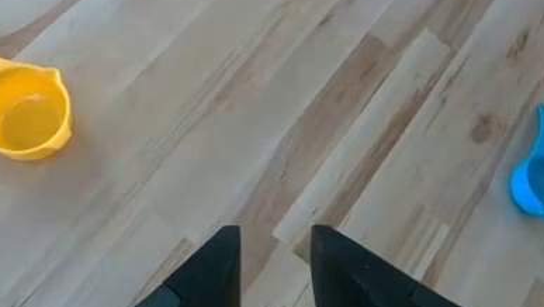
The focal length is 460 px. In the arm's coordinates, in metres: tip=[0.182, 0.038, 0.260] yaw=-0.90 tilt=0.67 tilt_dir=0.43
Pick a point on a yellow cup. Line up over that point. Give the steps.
Yellow cup: at (9, 92)
Going straight down, the gripper lands at: (190, 292)
Offset right in the picture ~ -0.151 m
Offset up in the picture ~ 0.153 m
Picture right, in the arm's axes = (cos(yaw), sin(yaw)) = (cos(-0.90), sin(-0.90)) = (0.622, -0.783)
Picture up, in the arm's axes = (-sin(yaw), cos(yaw)) = (0.783, 0.622)
Move = offset right * picture right + offset up * picture up = -0.151 * (0.622, -0.783) + 0.153 * (0.783, 0.622) = (0.026, 0.213) m
New position = tip + move = (0.182, 0.038) + (0.026, 0.213) = (0.208, 0.251) m
Length of the move = sqrt(0.026**2 + 0.213**2) = 0.215 m
Lined up to begin with (within 0.02 m)? 0.215 >= 0.02, so no
